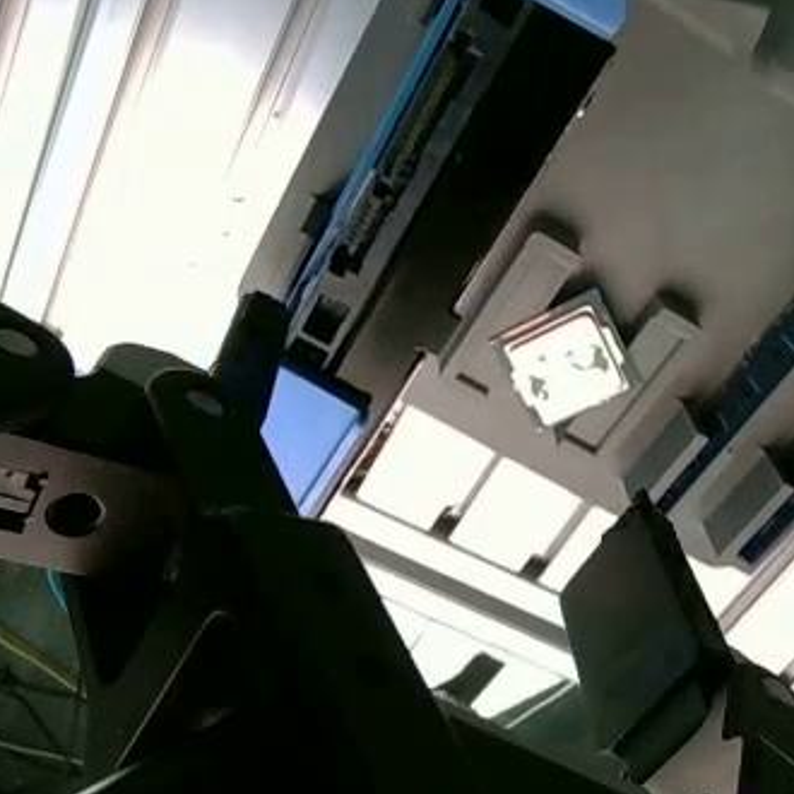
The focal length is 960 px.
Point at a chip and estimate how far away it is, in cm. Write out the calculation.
Pixel: (566, 369)
Edges: (512, 388), (619, 338)
Size in the image = √((619 - 512)² + (388 - 338)²) = 118 px
Physical size ≈ 3.7 cm
Distance = focal length · physical size / size in the image = 960 · 3.7 / 118 = 30.1 cm
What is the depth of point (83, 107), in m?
0.296
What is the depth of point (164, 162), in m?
0.303
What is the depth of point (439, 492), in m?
0.359
